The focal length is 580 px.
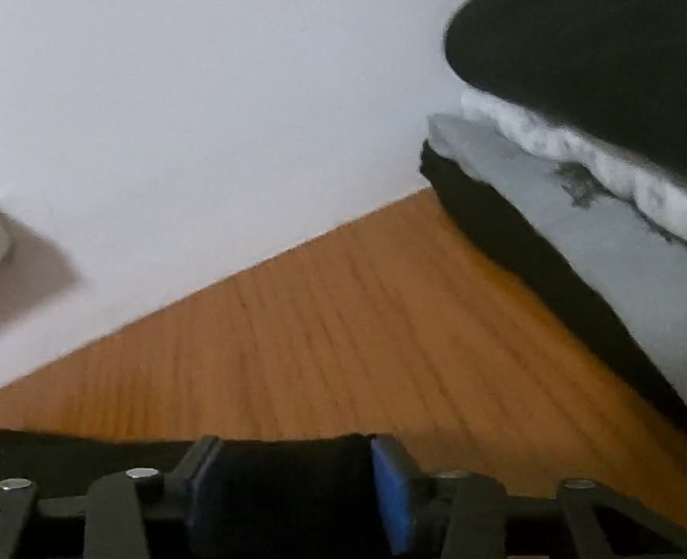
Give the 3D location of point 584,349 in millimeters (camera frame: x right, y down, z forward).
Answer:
(93, 26, 212)

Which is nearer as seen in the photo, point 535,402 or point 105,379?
point 535,402

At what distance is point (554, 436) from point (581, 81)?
13.4cm

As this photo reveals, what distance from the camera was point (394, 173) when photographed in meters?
0.360

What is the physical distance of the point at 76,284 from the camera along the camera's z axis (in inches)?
13.62

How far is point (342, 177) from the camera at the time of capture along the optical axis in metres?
0.354

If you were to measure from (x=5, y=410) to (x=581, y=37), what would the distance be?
1.272 ft

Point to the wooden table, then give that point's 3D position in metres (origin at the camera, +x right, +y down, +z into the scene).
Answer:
(363, 318), at (0.010, 0.019, 0.281)

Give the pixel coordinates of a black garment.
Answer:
[35, 451]

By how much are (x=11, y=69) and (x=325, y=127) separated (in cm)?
18.6

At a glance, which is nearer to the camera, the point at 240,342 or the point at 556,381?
the point at 556,381

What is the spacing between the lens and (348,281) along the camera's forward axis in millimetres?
313

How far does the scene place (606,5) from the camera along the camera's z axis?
200 millimetres

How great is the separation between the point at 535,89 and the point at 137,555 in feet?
0.815

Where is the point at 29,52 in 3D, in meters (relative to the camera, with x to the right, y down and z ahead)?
(-0.171, -0.128, 0.274)

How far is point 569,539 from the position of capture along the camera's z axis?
72 millimetres

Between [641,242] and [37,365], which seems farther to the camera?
[37,365]

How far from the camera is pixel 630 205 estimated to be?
208 millimetres

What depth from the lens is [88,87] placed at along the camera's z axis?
29.3 centimetres
